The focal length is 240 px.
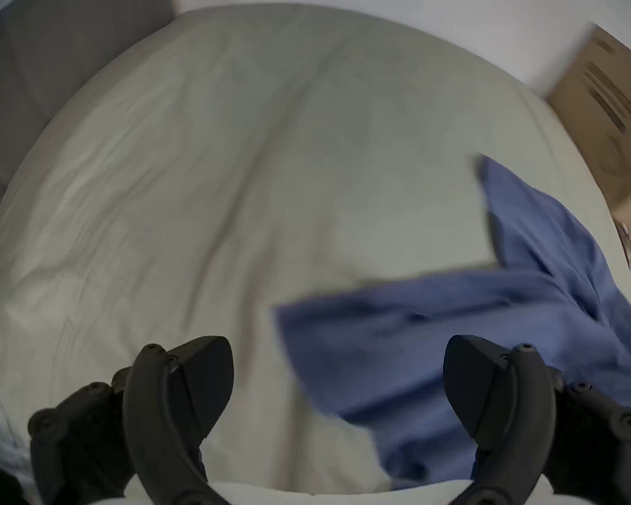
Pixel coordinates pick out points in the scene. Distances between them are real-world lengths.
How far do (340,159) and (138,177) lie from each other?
0.644 feet

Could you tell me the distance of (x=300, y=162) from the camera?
7.70 inches

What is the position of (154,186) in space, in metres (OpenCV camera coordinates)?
(-0.147, -0.056, 0.177)

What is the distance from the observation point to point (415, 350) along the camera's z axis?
5.58 inches

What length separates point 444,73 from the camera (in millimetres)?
308

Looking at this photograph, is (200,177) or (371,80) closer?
(200,177)

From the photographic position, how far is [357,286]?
16.2 cm

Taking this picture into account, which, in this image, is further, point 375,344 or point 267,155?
point 267,155

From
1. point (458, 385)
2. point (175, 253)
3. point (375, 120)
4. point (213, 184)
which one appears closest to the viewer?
point (458, 385)

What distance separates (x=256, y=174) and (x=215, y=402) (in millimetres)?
166

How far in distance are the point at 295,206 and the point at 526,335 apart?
239mm

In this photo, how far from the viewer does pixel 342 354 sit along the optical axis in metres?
0.142

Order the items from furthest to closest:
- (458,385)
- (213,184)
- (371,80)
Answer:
(371,80)
(213,184)
(458,385)

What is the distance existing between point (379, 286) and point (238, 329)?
101mm

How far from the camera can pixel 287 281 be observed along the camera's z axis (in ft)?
0.522

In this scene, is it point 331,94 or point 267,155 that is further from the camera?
point 331,94

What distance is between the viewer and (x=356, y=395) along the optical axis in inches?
5.21

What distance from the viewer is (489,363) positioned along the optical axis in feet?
0.203

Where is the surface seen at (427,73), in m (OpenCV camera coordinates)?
(0.187, -0.310, 0.296)

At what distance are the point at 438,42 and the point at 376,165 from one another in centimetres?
59.3

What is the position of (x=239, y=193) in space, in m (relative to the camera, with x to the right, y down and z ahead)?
(-0.061, -0.047, 0.180)

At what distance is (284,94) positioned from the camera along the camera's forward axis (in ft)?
0.758

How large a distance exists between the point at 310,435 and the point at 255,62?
0.421 meters
